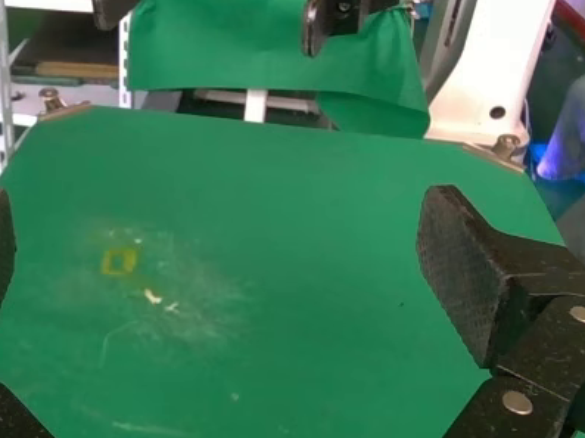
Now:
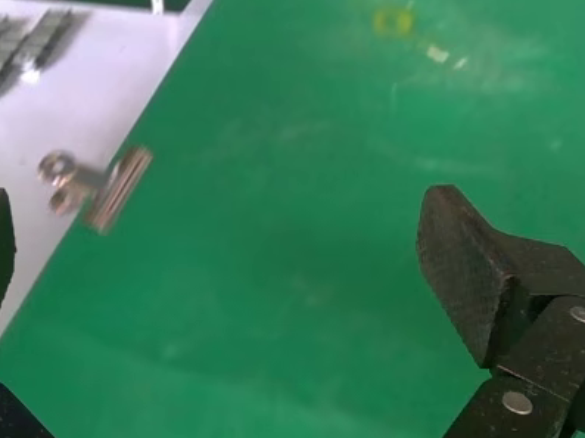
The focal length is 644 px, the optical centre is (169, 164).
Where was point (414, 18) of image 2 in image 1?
[139, 256]
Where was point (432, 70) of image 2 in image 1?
[144, 315]
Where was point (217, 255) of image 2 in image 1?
out of view
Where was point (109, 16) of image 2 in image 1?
out of view
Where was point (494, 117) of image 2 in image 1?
[190, 367]
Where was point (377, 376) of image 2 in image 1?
out of view
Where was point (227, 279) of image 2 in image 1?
out of view
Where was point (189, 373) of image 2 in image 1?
out of view
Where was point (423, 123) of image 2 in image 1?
[127, 378]
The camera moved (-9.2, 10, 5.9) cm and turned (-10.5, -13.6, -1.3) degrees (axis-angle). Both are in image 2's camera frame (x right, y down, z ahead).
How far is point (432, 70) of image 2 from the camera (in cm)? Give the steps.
In image 1: (144, 315)
Lens distortion: small
Corrected for the turn = (144, 315) rotated by (10.5, 13.6, 1.3) degrees = (296, 197)
Parallax in x = 296 - 432 = -136 px
Pixels from centre = 296 - 169 = 127 px
Depth = (focal length × move right - pixels from centre × move ahead) / parallax = (644 × (-9.2) - 127 × 5.9) / (-136) = (-5924.8 - 749.3) / (-136) = -6674.1 / (-136) = 49.1 cm
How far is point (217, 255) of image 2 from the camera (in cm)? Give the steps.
In image 1: out of view, so can't triangulate
Estimated depth ≈ 37.0 cm
